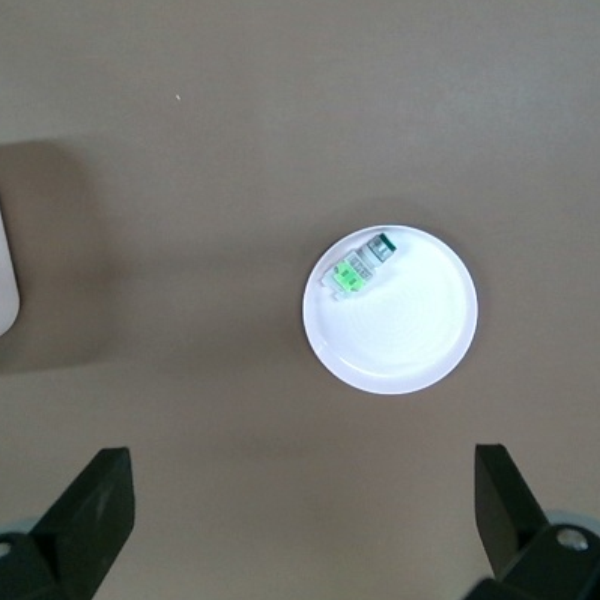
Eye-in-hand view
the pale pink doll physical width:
pale pink doll not found
